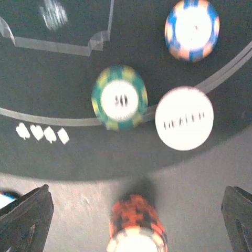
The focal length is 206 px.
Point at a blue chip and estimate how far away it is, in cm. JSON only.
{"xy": [192, 29], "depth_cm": 15.2}
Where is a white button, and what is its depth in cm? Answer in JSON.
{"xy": [184, 118], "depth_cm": 16.4}
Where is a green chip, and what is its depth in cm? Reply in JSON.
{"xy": [119, 98], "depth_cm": 14.6}
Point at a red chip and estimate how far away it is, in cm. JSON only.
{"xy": [136, 228], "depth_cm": 13.5}
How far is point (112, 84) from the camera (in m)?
0.144
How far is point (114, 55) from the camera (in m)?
0.159
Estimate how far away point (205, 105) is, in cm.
16.4
